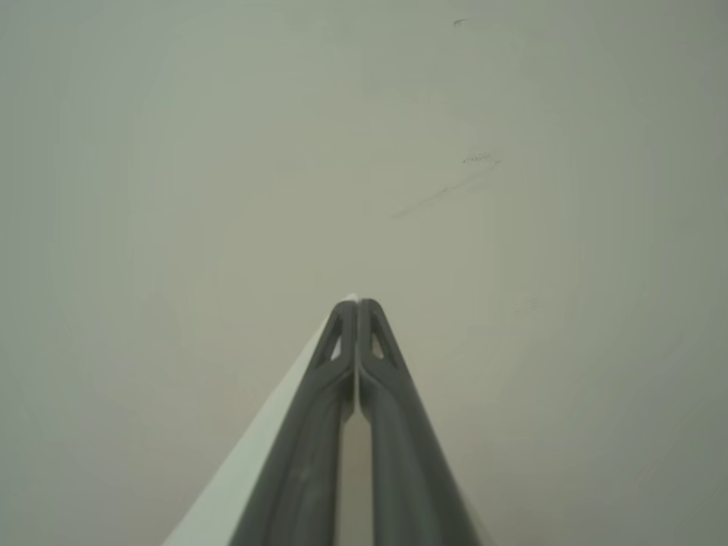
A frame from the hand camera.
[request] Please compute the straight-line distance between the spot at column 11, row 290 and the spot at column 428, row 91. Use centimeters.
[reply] Close to 45.8 centimeters.
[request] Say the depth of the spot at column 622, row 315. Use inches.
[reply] About 10.9 inches.
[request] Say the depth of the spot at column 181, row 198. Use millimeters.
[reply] 358 millimeters, roughly.
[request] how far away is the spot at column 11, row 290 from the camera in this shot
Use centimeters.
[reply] 37.4 centimeters from the camera.
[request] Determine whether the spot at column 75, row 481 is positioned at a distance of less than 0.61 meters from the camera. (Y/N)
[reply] Y
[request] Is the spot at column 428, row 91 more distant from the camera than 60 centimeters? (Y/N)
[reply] N
